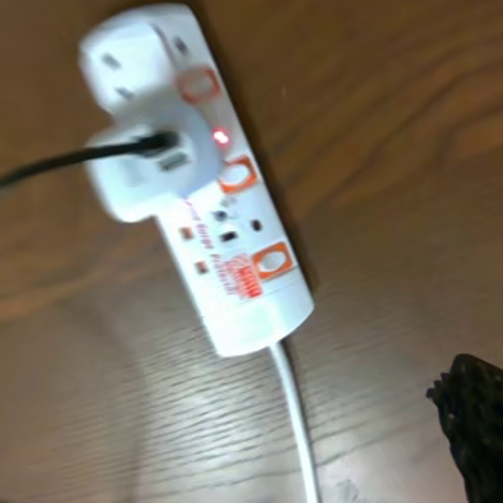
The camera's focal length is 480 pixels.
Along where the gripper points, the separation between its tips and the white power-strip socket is 21.2 centimeters.
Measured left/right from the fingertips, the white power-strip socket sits 2.3 centimeters to the left.
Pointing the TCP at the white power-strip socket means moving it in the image up.
